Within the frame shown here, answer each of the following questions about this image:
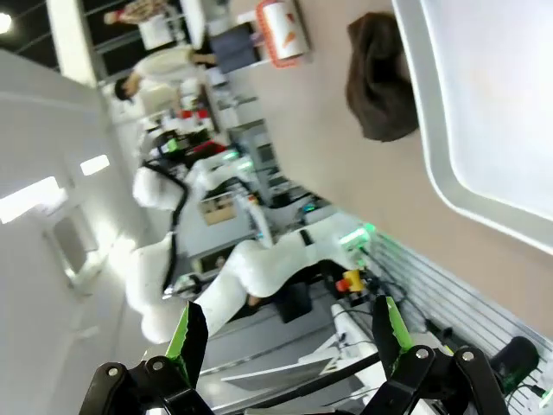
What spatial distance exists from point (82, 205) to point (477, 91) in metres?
3.692

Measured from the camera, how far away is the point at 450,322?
0.618 metres

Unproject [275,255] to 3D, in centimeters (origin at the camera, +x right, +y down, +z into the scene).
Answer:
(-0.3, 11.4, 86.5)

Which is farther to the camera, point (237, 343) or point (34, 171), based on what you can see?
point (237, 343)

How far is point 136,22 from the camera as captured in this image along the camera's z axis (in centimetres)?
349.1

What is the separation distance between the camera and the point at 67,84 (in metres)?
3.384

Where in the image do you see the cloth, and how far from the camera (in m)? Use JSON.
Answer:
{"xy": [383, 78], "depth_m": 0.329}

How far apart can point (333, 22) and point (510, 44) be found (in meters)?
0.296

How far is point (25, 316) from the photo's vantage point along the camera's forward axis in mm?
1580

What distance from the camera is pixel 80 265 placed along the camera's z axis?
261.5cm

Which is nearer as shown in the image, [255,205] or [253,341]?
[255,205]

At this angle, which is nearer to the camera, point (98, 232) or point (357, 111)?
point (357, 111)

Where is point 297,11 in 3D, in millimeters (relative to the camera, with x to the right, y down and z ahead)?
(38, -364, 485)

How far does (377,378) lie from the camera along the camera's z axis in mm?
925

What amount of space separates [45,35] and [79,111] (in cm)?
228.6

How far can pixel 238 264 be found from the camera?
90.7 centimetres

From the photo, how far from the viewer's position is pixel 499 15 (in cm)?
16.8

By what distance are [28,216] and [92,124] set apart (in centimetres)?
258.0
